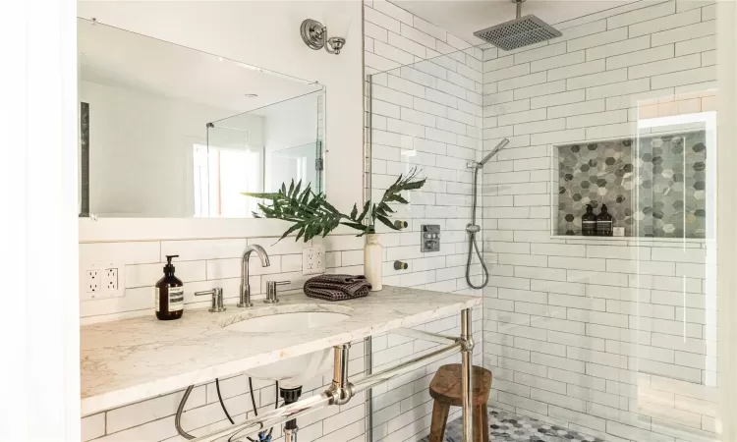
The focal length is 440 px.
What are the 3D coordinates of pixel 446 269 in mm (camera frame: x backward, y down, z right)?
(-2441, 269, 433)

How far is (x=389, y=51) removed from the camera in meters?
2.36

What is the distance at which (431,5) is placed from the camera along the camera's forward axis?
2400 mm

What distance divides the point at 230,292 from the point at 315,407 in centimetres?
58

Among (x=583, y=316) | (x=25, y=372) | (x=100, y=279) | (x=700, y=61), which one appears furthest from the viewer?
(x=583, y=316)

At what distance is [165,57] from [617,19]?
192cm

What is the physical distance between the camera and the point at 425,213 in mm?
2398

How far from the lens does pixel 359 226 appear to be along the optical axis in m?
1.85

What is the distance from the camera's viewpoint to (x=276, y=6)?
1.78 m

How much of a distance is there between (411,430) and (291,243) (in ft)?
4.16

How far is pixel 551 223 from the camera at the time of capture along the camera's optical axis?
2162 millimetres

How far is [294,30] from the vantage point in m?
1.85

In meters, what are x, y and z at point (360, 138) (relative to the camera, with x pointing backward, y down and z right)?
(-2.18, -0.41, -0.04)

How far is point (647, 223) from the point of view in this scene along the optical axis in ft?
6.12

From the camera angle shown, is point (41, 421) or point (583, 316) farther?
point (583, 316)

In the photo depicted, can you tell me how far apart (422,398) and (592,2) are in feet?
7.59

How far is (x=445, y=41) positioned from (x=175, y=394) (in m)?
2.40

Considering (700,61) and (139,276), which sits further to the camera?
(700,61)

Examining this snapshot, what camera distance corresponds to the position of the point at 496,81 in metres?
2.37

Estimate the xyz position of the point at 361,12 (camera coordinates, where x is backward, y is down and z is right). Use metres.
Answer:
(-2.19, -1.04, -0.04)

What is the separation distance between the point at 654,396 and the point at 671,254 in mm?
635

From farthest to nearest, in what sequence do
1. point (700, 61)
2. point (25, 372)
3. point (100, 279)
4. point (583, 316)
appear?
1. point (583, 316)
2. point (700, 61)
3. point (100, 279)
4. point (25, 372)

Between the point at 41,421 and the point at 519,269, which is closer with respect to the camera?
the point at 41,421
